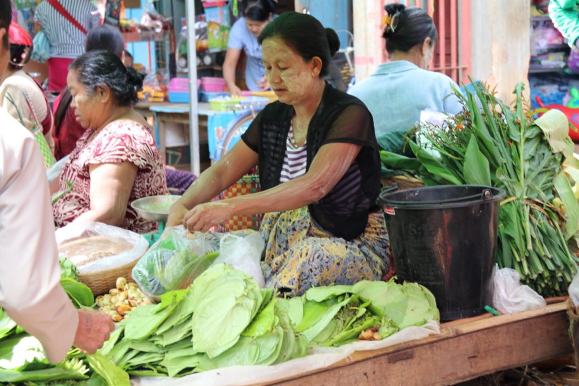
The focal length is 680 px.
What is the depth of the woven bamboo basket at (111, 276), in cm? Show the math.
Edges: (78, 275), (137, 261)
Real span ~ 26.0 cm
Span in pixels = sqrt((137 - 78)**2 + (275 - 261)**2) = 61 px
Distance from the camera = focal length * real span / span in pixels = 680 * 26.0 / 61 = 289.8 cm
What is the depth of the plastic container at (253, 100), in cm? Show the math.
Edges: (240, 99), (269, 101)
Real span ~ 26.1 cm
Span in pixels = sqrt((269 - 240)**2 + (101 - 99)**2) = 29 px
Distance from the camera = focal length * real span / span in pixels = 680 * 26.1 / 29 = 612.0 cm
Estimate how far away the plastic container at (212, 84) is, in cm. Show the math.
Edges: (201, 84), (226, 85)
Real span ~ 27.1 cm
Span in pixels = sqrt((226 - 201)**2 + (85 - 84)**2) = 25 px
Distance from the camera = focal length * real span / span in pixels = 680 * 27.1 / 25 = 737.1 cm
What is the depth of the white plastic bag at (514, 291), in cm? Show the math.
Edges: (492, 300), (545, 300)
Real span ~ 21.4 cm
Span in pixels = 545 - 492 = 53 px
Distance from the camera = focal length * real span / span in pixels = 680 * 21.4 / 53 = 274.6 cm
